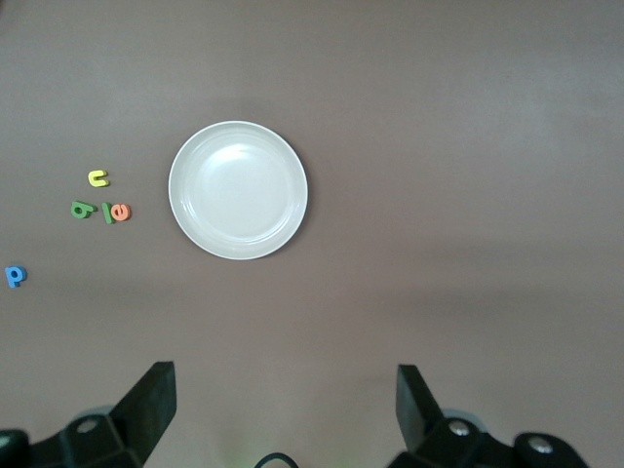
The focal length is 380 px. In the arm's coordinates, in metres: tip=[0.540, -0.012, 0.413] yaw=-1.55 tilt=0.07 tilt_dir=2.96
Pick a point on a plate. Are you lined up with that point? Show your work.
Plate: at (237, 177)
Going straight down, the gripper lands at: (308, 224)
Offset right in the picture ≈ -0.104 m
Offset up in the picture ≈ 0.072 m
Picture right, in the arm's axes = (cos(yaw), sin(yaw)) = (cos(-1.55), sin(-1.55)) = (0.021, -1.000)
Picture up, in the arm's axes = (-sin(yaw), cos(yaw)) = (1.000, 0.021)
Move = offset right × picture right + offset up × picture up = -0.104 × (0.021, -1.000) + 0.072 × (1.000, 0.021) = (0.070, 0.106) m
Goal = tip + move = (0.540, -0.012) + (0.070, 0.106) = (0.610, 0.094) m
Length of the move = √(0.070² + 0.106²) = 0.127 m
Lined up (within 0.02 m)? 0.127 ≥ 0.02, so no
